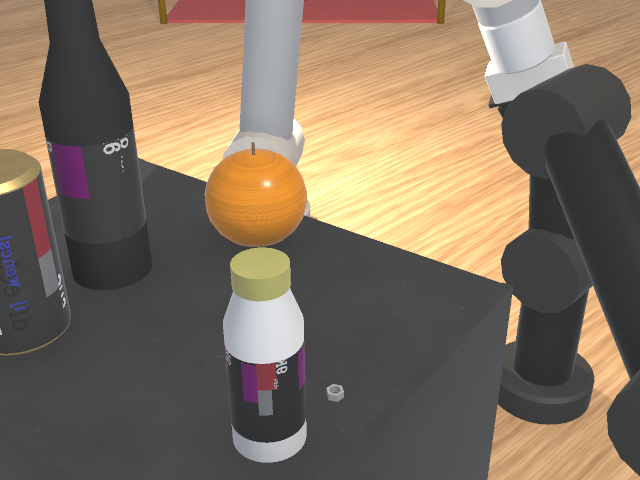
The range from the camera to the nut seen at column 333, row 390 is 49.2 centimetres.
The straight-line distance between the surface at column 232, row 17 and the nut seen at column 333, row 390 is 178.2 centimetres.
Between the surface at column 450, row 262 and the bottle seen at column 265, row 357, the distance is 70.2 centimetres.
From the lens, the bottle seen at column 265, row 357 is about 40.7 centimetres away.
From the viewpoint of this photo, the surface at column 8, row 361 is 52.2 centimetres away.
